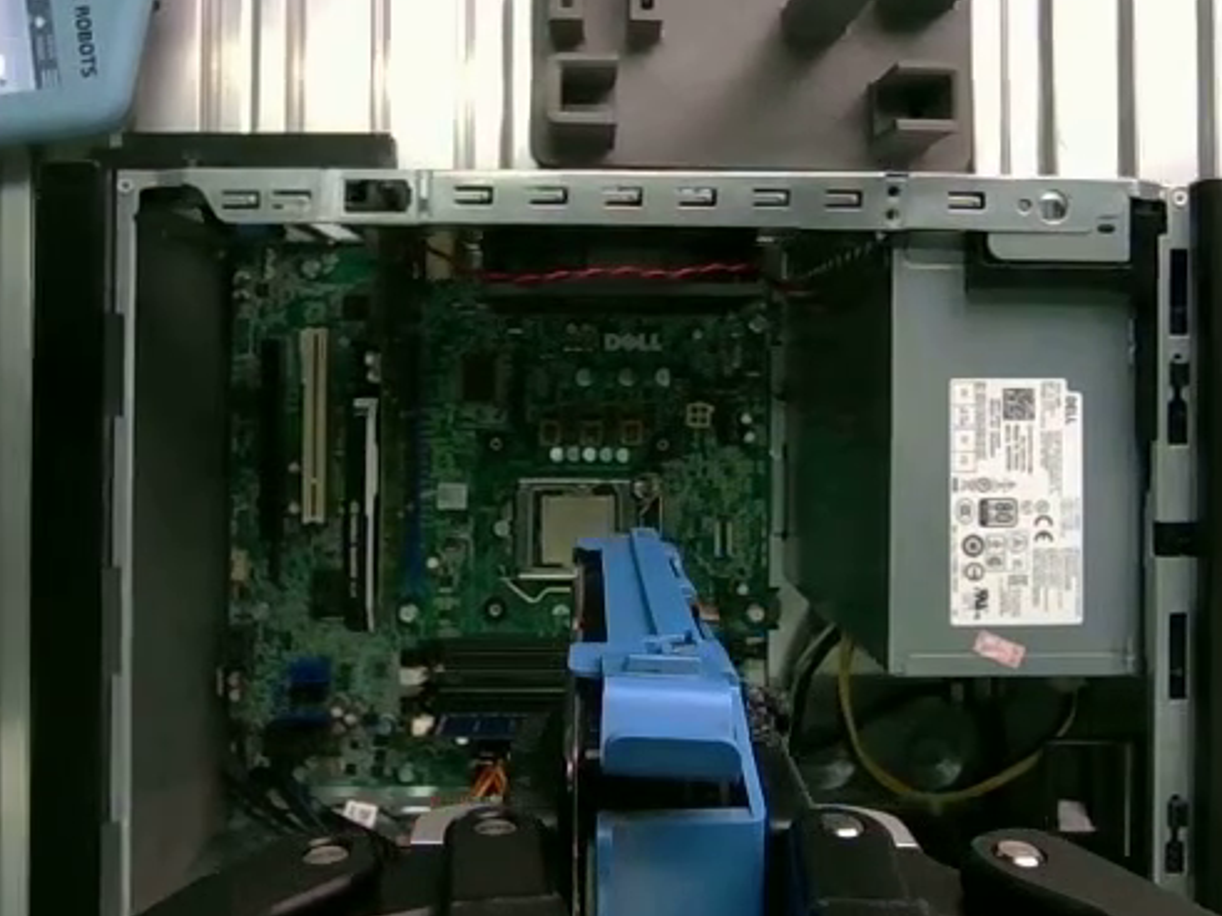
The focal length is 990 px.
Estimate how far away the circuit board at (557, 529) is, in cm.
44.6
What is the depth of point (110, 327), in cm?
28.9
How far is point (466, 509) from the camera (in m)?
0.443
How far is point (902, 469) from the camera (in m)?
0.307
